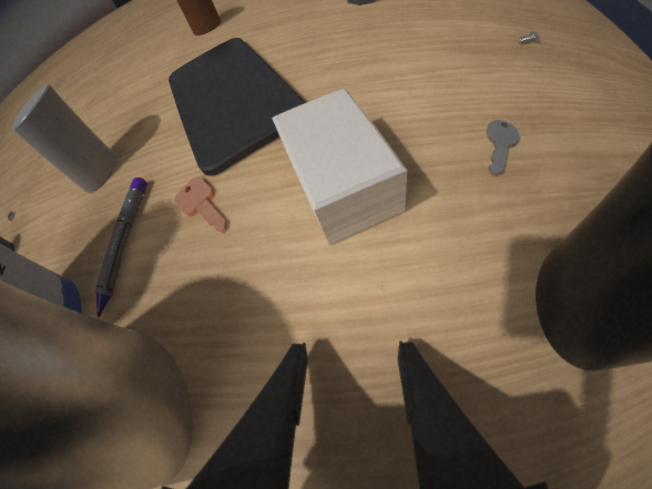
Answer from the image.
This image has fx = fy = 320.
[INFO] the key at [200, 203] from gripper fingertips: 10.9cm
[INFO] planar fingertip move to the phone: Left: 7.7cm; up: 8.8cm
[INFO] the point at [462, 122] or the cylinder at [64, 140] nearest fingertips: The point at [462, 122]
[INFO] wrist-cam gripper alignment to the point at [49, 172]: Left: 30.4cm; up: 6.1cm
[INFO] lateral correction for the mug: Left
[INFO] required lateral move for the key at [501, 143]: Right
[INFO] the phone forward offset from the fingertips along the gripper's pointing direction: 11.6cm
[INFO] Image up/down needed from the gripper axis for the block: Up
